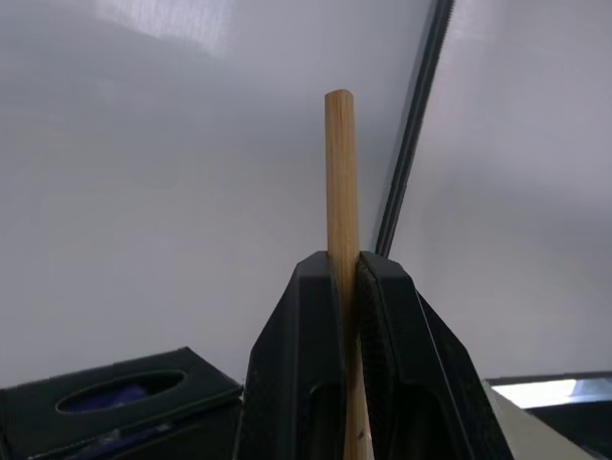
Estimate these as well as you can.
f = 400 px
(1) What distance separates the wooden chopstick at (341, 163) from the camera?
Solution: 0.102 m
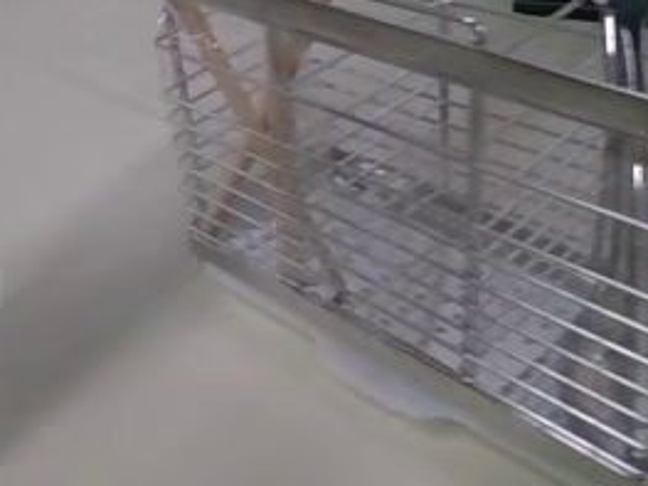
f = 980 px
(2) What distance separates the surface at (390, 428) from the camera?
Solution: 0.329 m
